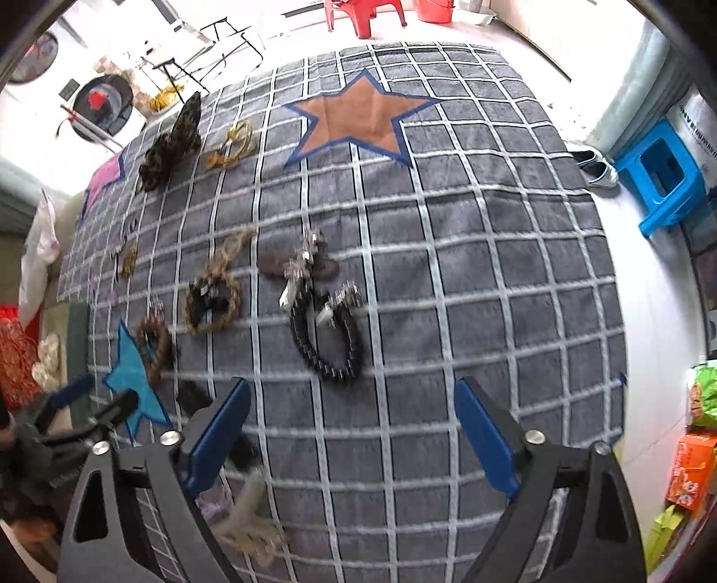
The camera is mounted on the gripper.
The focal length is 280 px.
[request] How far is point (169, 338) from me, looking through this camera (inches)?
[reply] ~7.9 inches
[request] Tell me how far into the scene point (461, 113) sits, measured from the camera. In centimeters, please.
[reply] ~19.4 centimeters
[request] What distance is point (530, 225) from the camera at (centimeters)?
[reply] ~16.6 centimeters
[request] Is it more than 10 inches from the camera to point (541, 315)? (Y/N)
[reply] N
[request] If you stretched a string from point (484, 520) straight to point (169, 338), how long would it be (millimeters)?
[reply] ~288 millimeters
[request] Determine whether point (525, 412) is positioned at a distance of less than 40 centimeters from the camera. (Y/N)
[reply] Y
